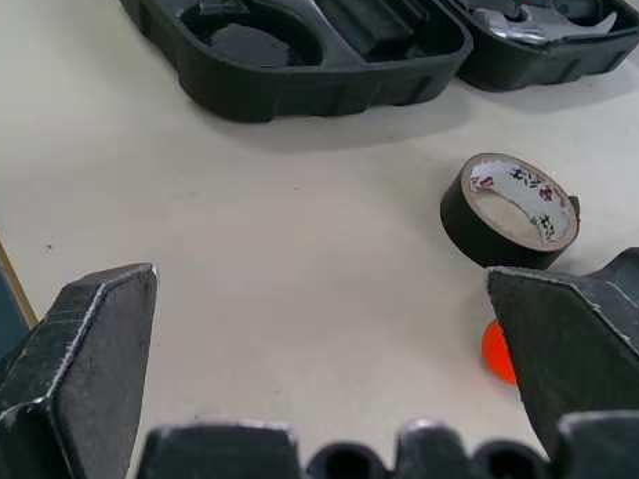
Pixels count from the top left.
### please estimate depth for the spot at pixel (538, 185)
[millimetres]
226 millimetres, roughly.

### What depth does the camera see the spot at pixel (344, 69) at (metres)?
Depth: 0.218 metres.

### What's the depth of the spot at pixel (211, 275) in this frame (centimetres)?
17.0 centimetres from the camera.

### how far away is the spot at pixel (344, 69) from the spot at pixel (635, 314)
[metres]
Approximately 0.168 metres.

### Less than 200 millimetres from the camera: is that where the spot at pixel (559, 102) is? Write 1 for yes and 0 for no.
0

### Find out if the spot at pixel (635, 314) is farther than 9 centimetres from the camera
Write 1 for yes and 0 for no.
0

